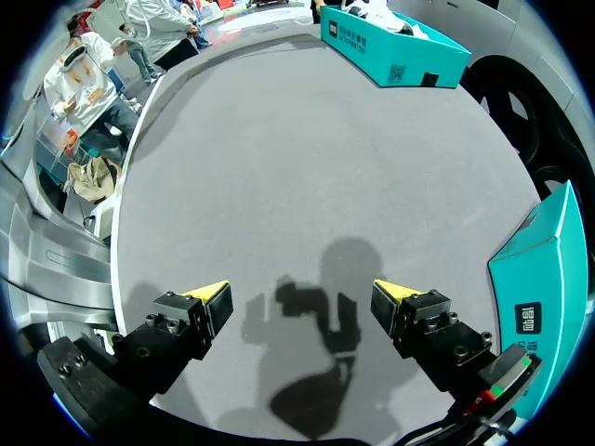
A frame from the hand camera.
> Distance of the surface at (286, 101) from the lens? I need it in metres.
Estimated at 0.337 m.
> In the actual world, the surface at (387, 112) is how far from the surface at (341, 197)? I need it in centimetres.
20.8 cm
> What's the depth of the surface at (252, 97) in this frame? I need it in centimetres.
The surface at (252, 97) sits about 35.5 cm away.
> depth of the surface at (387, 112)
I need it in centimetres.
Maybe 31.1 cm.
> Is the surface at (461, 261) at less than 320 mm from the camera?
yes
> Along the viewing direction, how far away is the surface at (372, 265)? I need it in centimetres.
That's 21.9 cm.
